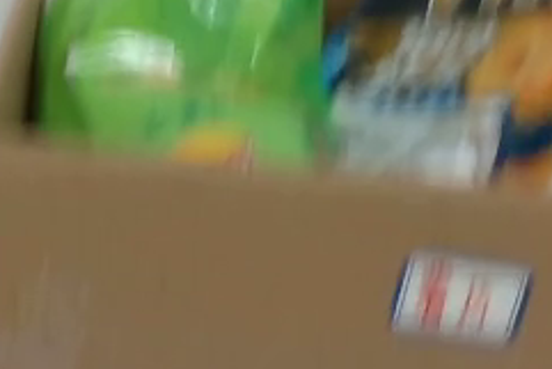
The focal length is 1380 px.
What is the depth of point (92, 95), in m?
0.453
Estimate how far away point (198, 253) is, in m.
0.376
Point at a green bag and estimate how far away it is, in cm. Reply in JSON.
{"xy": [182, 35], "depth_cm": 47.6}
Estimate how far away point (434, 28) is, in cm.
53.5
